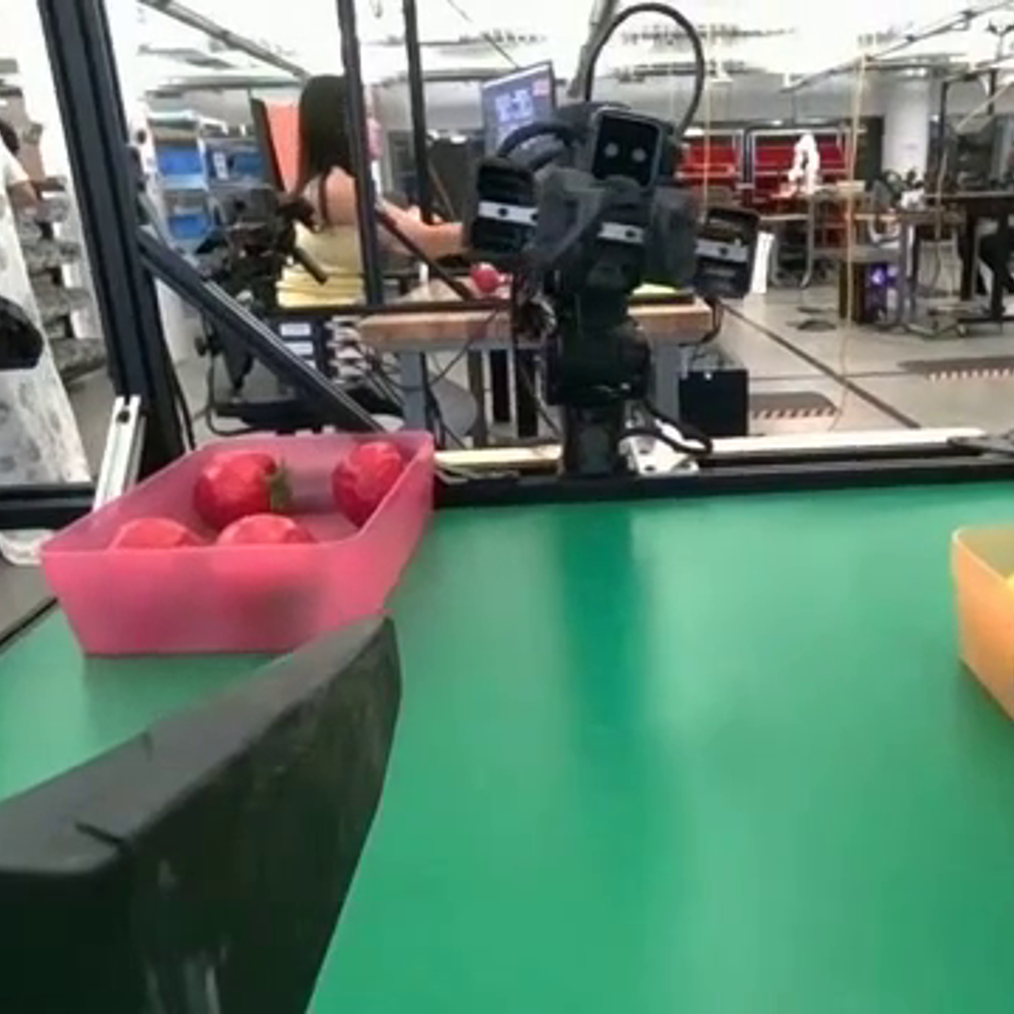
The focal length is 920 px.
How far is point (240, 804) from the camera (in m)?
0.08
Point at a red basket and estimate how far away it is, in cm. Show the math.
Position in the image: (218, 601)
Opposite edges: (46, 548), (414, 541)
Size in pixels = √((414 - 46)² + (548 - 541)²) = 368 px
True size ≈ 22.3 cm
Distance from the camera = focal length × true size / size in pixels = 920 × 22.3 / 368 = 55.8 cm
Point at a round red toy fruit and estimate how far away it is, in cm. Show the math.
Position in the image: (243, 483)
Opposite edges: (196, 499), (282, 473)
Size in pixels = √((282 - 196)² + (499 - 473)²) = 90 px
True size ≈ 6.5 cm
Distance from the camera = focal length × true size / size in pixels = 920 × 6.5 / 90 = 66.4 cm
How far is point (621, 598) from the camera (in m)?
0.58
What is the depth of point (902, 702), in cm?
45.0
